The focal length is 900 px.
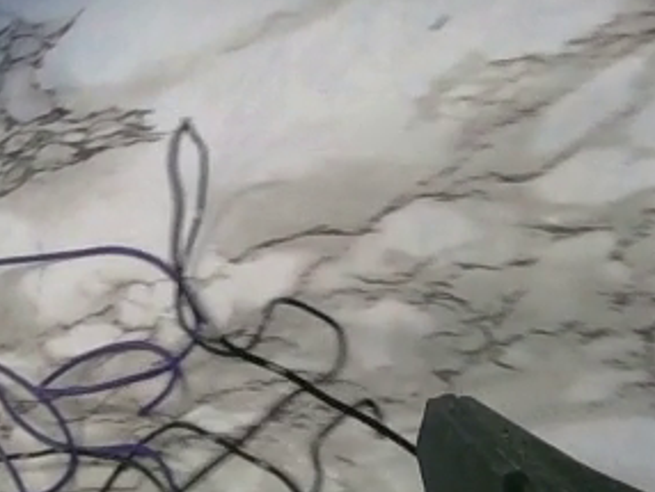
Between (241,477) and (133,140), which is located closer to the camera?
(241,477)

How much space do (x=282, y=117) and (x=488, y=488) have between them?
0.142 meters

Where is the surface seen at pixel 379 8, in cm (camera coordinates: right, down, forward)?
(1.3, -6.1, 23.7)

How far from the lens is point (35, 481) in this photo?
9.00 inches

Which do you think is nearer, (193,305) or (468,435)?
(468,435)

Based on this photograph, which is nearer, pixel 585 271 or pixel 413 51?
pixel 585 271

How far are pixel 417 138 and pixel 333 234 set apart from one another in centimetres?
3.0

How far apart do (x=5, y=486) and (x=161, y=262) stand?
0.244ft

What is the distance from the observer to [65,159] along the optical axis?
0.854ft

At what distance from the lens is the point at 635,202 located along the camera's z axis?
0.199 metres

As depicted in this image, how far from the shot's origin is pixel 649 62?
20.8cm

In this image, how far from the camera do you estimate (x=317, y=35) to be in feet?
0.794

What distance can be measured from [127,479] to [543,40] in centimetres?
14.6

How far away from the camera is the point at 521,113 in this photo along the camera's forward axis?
0.214m

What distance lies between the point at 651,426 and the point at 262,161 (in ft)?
0.367

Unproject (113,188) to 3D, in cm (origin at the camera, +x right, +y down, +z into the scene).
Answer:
(-6.1, -1.6, 25.0)

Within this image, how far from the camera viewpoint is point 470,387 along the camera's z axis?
19.8 centimetres

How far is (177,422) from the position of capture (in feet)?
0.720

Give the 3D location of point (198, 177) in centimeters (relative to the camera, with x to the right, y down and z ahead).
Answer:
(-3.5, -1.8, 24.1)

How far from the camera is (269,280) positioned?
22.4cm

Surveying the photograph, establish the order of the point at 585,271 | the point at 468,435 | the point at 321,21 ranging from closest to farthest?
the point at 468,435, the point at 585,271, the point at 321,21

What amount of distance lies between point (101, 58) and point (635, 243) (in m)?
0.160

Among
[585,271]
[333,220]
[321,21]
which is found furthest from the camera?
[321,21]
